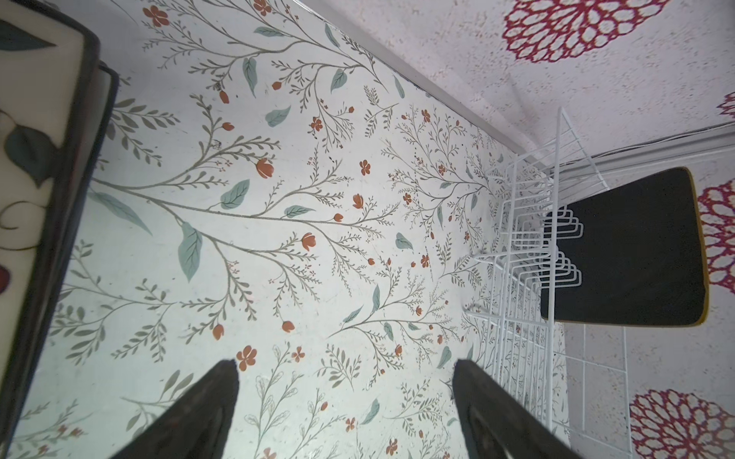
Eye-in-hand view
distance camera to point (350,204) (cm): 28
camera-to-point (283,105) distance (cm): 25
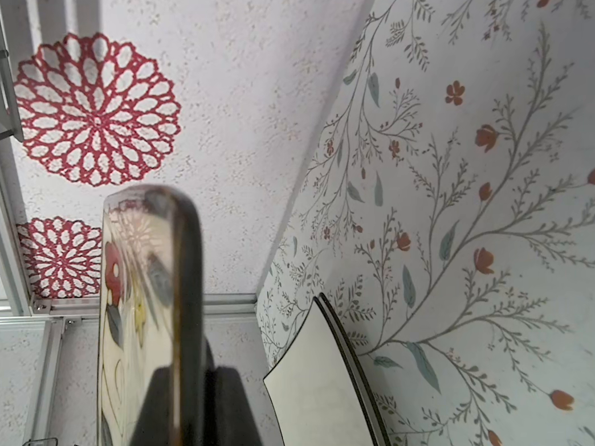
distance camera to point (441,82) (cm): 31
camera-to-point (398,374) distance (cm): 37
